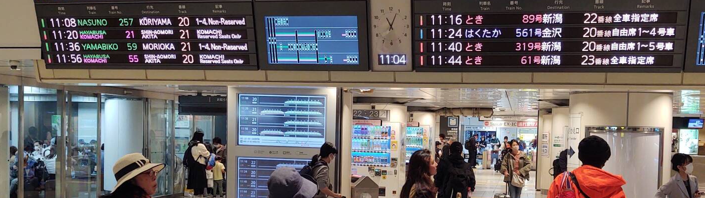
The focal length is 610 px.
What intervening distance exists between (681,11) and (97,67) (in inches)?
174

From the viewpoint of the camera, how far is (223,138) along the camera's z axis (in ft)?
64.2

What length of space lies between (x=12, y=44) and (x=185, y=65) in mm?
1714

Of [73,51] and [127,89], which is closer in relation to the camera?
[73,51]

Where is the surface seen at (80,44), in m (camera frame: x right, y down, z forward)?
(-2.21, -0.45, 5.11)

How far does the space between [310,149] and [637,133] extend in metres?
4.20

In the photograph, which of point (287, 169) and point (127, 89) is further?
point (127, 89)

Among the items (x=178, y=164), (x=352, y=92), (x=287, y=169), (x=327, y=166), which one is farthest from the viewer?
(x=178, y=164)

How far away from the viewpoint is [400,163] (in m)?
12.5

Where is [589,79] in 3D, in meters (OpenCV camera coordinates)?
(1.83, -0.15, 4.59)

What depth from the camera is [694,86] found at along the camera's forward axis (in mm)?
4408

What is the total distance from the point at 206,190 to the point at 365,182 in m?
8.93

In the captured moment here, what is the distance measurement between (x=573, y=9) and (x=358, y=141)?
832 cm

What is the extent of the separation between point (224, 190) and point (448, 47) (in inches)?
474

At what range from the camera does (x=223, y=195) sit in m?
15.0

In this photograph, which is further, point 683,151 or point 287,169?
point 683,151

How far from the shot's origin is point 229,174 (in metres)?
7.92

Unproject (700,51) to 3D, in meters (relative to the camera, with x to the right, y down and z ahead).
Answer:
(2.36, -0.32, 4.00)

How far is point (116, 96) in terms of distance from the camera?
40.8 ft

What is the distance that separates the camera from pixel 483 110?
1948cm

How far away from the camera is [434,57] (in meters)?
4.41

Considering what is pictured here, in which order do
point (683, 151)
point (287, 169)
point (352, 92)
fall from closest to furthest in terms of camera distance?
point (287, 169), point (352, 92), point (683, 151)

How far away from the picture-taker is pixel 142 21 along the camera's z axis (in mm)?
4878
